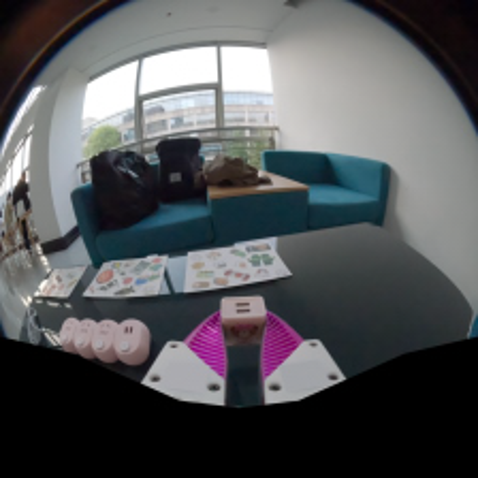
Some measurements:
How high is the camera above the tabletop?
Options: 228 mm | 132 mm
228 mm
